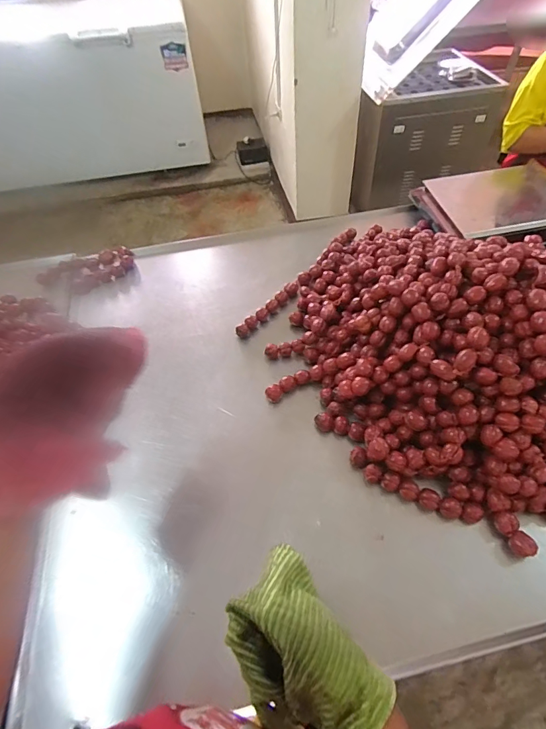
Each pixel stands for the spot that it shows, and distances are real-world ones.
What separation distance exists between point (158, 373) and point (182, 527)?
0.32 metres

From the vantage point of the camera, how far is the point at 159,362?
92.7cm

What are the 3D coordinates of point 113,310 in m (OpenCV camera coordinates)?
(-0.437, -0.150, 1.111)

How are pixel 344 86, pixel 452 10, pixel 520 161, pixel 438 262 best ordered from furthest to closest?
pixel 344 86 > pixel 452 10 > pixel 520 161 > pixel 438 262

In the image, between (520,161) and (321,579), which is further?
(520,161)

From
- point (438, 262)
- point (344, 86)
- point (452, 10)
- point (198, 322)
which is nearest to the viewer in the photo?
point (438, 262)

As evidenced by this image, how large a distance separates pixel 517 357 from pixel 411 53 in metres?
1.76

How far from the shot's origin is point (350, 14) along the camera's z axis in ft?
5.45

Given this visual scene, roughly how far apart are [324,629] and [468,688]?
3.938 ft

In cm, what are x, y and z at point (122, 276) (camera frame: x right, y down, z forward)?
(-43.5, -25.6, 116.6)

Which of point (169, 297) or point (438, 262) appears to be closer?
point (438, 262)

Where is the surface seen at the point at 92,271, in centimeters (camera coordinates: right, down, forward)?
(-53.4, -27.7, 119.7)

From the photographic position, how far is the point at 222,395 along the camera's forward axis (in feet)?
2.98

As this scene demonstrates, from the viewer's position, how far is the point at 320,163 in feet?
7.13

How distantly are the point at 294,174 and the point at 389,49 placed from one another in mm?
745

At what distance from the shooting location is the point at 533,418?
2.267ft

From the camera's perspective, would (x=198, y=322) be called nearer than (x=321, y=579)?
No

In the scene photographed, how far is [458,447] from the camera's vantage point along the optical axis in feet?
2.35

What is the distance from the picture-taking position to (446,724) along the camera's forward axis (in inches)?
48.56

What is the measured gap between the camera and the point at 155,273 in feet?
3.80

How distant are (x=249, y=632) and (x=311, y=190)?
90.15 inches

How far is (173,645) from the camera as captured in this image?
2.493ft

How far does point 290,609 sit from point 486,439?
0.46 meters
